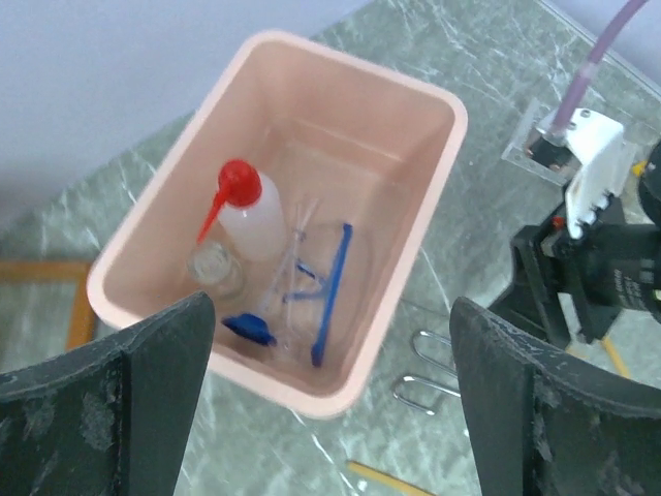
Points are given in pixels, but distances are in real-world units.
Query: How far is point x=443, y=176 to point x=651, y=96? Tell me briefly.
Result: Straight line: 0.414 m.
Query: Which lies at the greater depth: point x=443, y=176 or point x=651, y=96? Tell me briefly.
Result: The more distant is point x=651, y=96.
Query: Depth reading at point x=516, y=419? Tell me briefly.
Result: 0.088 m from the camera.
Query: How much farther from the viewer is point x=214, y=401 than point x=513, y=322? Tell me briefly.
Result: Close to 0.097 m.
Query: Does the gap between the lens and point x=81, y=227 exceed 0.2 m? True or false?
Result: true
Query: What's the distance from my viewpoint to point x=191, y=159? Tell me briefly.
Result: The camera is 0.379 m from point x=191, y=159.
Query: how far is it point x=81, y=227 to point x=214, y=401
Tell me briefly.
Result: They're about 0.244 m apart.
